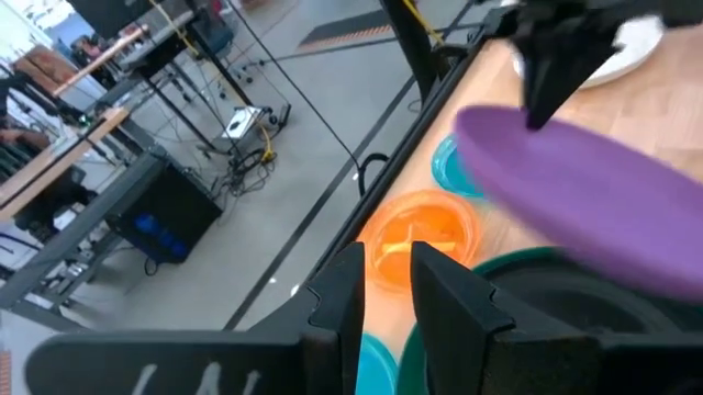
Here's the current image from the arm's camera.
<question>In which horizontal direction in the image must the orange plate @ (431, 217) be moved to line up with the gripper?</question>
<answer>left</answer>
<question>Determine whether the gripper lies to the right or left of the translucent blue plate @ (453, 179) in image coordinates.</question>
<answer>left</answer>
